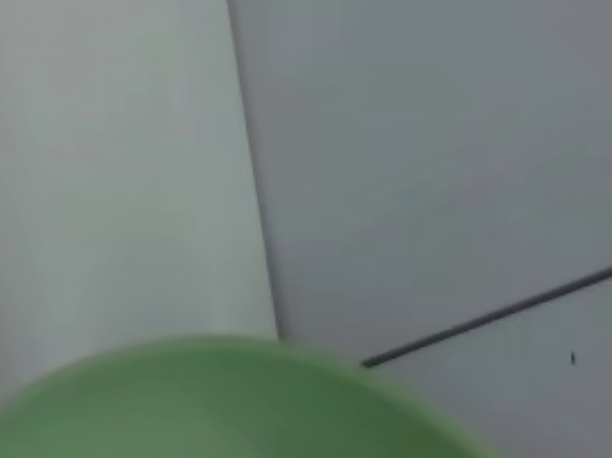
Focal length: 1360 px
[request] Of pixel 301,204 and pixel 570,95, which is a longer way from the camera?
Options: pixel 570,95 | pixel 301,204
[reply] pixel 301,204
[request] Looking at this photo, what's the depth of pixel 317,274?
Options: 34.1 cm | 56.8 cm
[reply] 56.8 cm
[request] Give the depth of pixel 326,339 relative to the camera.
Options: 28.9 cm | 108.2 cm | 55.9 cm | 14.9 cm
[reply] 55.9 cm
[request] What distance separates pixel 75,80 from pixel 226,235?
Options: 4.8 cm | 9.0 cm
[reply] 9.0 cm
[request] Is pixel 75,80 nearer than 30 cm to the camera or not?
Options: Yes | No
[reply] No
